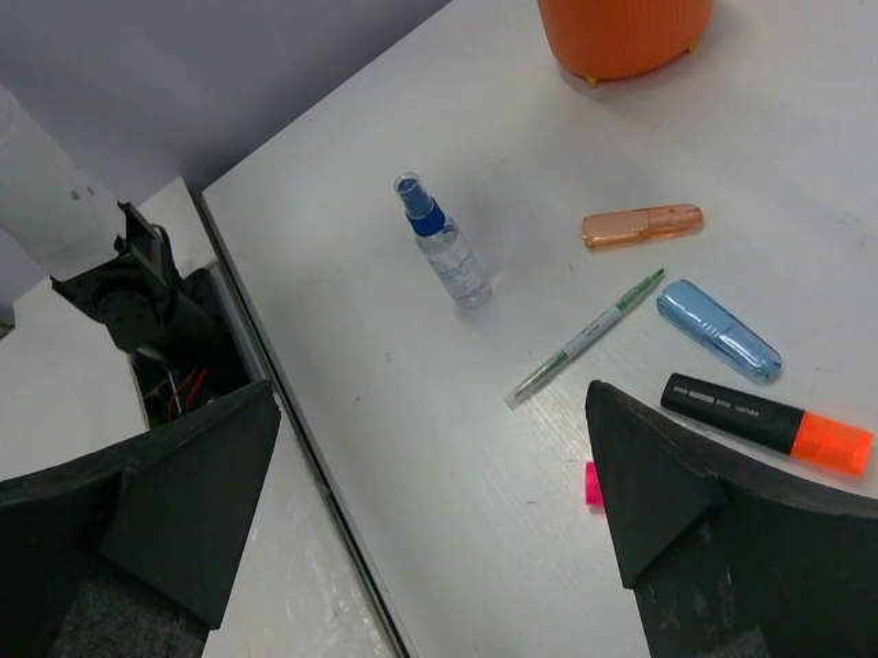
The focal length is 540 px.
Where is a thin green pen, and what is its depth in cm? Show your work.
Position in the image: (638, 294)
Opposite edges: (507, 405), (663, 271)
Size in pixels = √((663 − 507)² + (405 − 271)²) = 206 px
Physical size ≈ 14.6 cm
Distance = focal length × physical size ÷ size in pixels = 540 × 14.6 ÷ 206 = 38.3 cm
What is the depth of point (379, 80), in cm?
64.4
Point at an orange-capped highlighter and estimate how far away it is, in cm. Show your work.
Position in the image: (611, 229)
Opposite edges: (582, 233), (701, 215)
Size in pixels = √((701 − 582)² + (233 − 215)²) = 120 px
Physical size ≈ 8.4 cm
Distance = focal length × physical size ÷ size in pixels = 540 × 8.4 ÷ 120 = 37.8 cm
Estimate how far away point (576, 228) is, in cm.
42.8
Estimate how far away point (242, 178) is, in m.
0.645
